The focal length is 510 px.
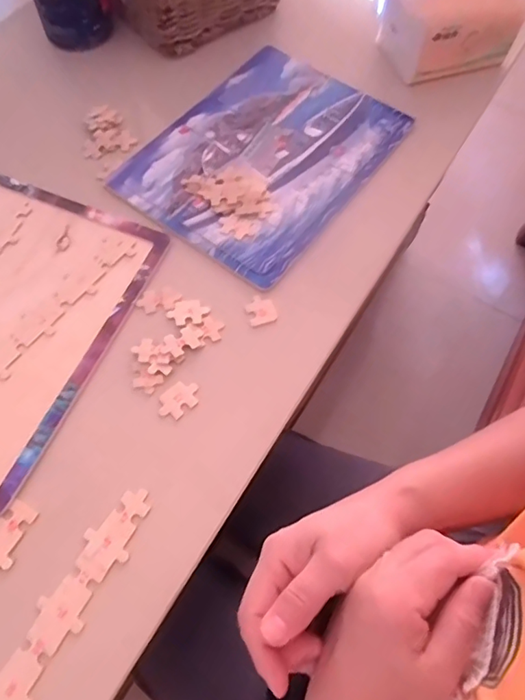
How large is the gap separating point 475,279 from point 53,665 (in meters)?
1.14

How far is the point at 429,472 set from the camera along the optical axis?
1.073 ft

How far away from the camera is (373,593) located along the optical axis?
0.26 metres

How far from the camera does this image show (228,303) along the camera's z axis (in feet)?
1.60

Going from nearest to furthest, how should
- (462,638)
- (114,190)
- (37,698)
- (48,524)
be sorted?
(462,638) → (37,698) → (48,524) → (114,190)

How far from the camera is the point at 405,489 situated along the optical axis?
0.32m

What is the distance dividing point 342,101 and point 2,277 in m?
0.43

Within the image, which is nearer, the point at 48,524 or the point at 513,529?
the point at 513,529

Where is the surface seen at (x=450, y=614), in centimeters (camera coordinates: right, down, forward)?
(9.5, 13.4, 25.8)

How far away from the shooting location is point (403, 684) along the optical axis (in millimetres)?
245

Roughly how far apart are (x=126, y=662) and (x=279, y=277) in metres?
0.34

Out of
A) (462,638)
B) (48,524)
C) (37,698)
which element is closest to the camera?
(462,638)

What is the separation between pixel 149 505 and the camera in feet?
1.34

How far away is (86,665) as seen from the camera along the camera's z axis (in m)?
0.36

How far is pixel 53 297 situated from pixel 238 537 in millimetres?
307

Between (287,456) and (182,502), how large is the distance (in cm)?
15.7

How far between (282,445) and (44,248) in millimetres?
315

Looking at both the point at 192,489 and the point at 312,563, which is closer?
the point at 312,563

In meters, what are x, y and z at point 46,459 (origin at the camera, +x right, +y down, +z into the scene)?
(-0.178, 0.091, 0.419)

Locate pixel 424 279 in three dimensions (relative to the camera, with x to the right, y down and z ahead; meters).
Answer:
(0.388, -0.168, 1.219)

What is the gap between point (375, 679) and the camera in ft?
0.81

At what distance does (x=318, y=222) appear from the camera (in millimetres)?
531
